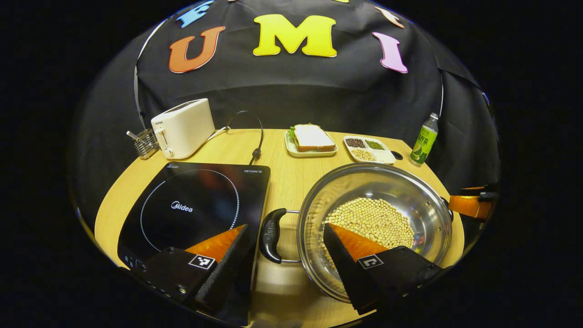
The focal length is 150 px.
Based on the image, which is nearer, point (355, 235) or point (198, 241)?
point (355, 235)

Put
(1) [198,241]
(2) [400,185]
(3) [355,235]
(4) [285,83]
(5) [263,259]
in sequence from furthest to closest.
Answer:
(4) [285,83] > (2) [400,185] > (5) [263,259] > (1) [198,241] > (3) [355,235]

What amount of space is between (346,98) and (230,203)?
22.98 inches

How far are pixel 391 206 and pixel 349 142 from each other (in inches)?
10.07

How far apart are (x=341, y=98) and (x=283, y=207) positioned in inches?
20.48

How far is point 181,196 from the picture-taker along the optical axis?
0.627 ft

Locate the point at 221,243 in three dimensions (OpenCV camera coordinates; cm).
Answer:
(-5.9, 7.3, 9.7)

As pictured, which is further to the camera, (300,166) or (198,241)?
(300,166)

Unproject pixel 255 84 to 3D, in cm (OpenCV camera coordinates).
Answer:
(-13.8, -36.3, 47.1)

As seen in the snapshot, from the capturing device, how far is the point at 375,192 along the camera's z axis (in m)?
0.237

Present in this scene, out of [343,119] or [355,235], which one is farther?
[343,119]

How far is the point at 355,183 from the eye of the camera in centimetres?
23.5

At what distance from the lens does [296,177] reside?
0.310m

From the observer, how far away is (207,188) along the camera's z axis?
0.213 meters

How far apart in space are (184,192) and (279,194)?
178 mm

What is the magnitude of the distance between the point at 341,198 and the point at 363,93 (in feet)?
1.734

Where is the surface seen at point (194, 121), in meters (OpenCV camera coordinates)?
(-0.289, -0.157, 0.349)

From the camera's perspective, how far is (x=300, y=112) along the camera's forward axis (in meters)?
0.550

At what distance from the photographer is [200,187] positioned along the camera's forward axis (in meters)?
0.212

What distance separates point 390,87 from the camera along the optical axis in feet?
1.428

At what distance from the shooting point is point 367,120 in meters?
0.562

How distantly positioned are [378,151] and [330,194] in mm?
269

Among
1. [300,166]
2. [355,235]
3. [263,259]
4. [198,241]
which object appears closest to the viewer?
[355,235]
